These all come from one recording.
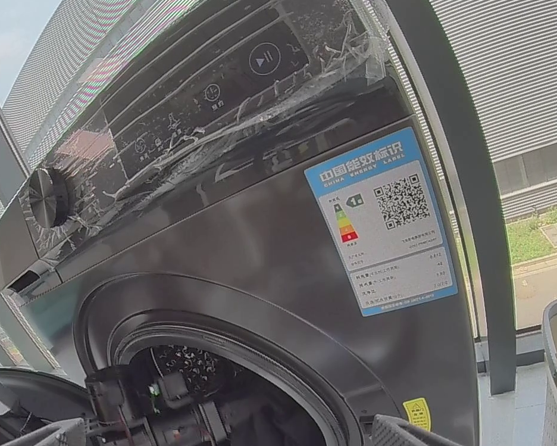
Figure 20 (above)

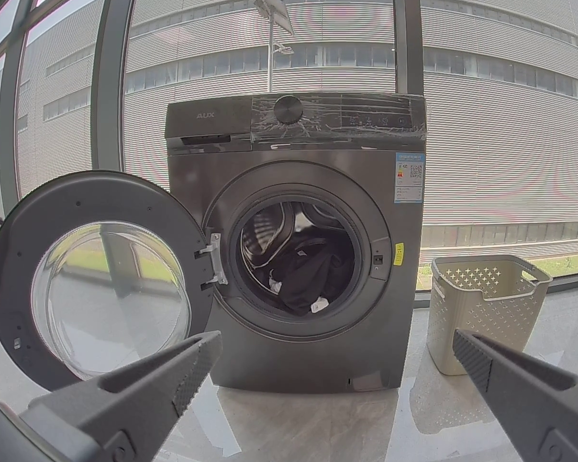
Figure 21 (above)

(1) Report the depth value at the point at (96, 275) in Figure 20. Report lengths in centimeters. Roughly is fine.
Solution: The distance from the camera to the point at (96, 275) in Figure 20 comes out to 28 centimeters.
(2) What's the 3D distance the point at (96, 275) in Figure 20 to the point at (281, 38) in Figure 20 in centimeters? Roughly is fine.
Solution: The distance of the point at (96, 275) in Figure 20 from the point at (281, 38) in Figure 20 is about 27 centimeters.
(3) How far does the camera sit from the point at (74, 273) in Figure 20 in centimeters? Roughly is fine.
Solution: The point at (74, 273) in Figure 20 lies at roughly 29 centimeters from the camera.
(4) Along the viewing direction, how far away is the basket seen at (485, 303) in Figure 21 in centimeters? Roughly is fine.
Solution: The basket seen at (485, 303) in Figure 21 is at a depth of 56 centimeters.
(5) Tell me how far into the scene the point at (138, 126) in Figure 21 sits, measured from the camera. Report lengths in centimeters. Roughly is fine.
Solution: The point at (138, 126) in Figure 21 appears at a camera distance of 118 centimeters.
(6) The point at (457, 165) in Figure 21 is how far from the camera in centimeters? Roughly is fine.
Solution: The distance from the camera to the point at (457, 165) in Figure 21 comes out to 88 centimeters.
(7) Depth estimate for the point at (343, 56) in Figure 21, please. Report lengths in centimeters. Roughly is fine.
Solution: Seen from the camera, the point at (343, 56) in Figure 21 lies at a depth of 89 centimeters.
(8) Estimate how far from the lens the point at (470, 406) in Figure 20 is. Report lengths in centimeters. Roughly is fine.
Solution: In camera coordinates, the point at (470, 406) in Figure 20 has a depth of 21 centimeters.
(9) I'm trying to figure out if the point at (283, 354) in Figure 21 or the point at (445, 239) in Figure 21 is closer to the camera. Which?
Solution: Depth-wise, of the point at (283, 354) in Figure 21 and the point at (445, 239) in Figure 21, the nearer is the point at (283, 354) in Figure 21.
